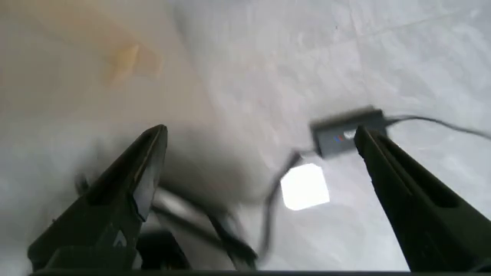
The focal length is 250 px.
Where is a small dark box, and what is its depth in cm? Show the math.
Pixel: (334, 130)
Edge pixels: (314, 141), (385, 121)
Span in pixels = sqrt((385 - 314)^2 + (141 - 121)^2) = 74 px
Real span ≈ 21.4 cm
Distance from the camera = focal length * real span / span in pixels = 250 * 21.4 / 74 = 72.3 cm
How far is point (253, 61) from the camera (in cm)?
74.7
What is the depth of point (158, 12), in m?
0.758
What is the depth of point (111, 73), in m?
0.782
